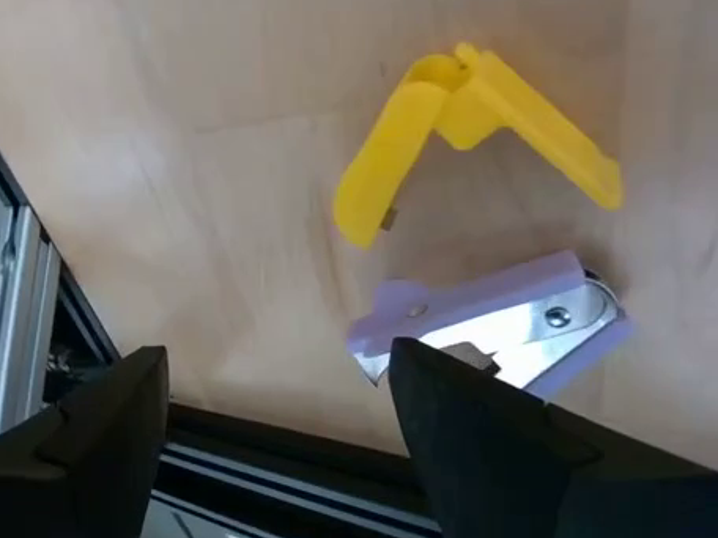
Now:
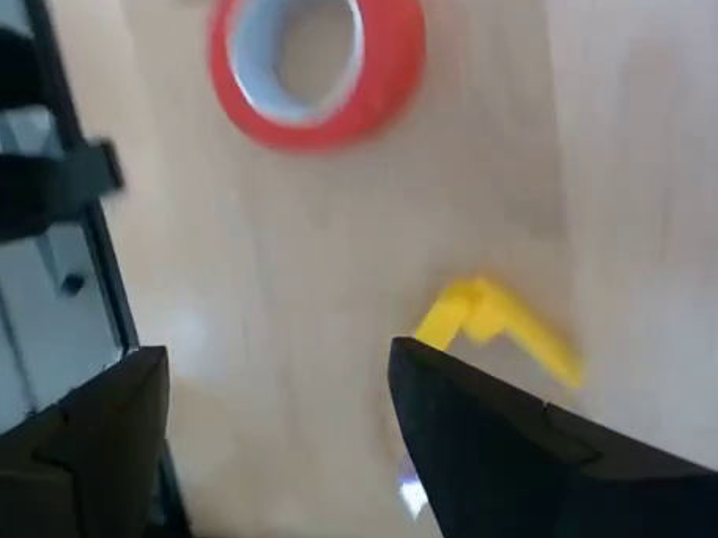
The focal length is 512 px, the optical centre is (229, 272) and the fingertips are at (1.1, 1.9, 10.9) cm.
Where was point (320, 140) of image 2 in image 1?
out of view
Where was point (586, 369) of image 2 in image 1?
[626, 182]
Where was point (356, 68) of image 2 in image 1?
out of view
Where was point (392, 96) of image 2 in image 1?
out of view
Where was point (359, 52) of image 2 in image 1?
out of view
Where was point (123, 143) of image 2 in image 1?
out of view
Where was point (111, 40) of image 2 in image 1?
out of view
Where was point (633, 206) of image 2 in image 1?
out of view
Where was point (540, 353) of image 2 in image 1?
[563, 161]
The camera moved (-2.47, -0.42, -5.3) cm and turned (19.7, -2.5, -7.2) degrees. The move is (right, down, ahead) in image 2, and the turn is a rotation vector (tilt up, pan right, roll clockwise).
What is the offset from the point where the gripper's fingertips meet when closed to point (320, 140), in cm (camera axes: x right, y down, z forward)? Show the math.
Match in image 1: out of view, so can't triangulate
Estimated depth ≈ 14.5 cm
Right of the camera = (x − centre x) × depth ÷ focal length = (320 − 229) × 14.5 ÷ 512 = 2.6 cm
Down from the camera = (y − centre y) × depth ÷ focal length = (140 − 272) × 14.5 ÷ 512 = -3.7 cm
From the fingertips = (right, down, depth) − fingertips = (2.6, -3.7, 14.5) − (1.1, 1.9, 10.9) = (1.5, -5.6, 3.6) cm
If I closed now, would that point be between the fingertips? no
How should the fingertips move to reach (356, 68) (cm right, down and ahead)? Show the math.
Match in image 1: out of view, so can't triangulate
Estimated depth ≈ 13.3 cm
Right of the camera = (x − centre x) × depth ÷ focal length = (356 − 229) × 13.3 ÷ 512 = 3.3 cm
Down from the camera = (y − centre y) × depth ÷ focal length = (68 − 272) × 13.3 ÷ 512 = -5.3 cm
From the fingertips = (right, down, depth) − fingertips = (3.3, -5.3, 13.3) − (1.1, 1.9, 10.9) = (2.2, -7.2, 2.4) cm
If I closed now, would that point be between the fingertips? no
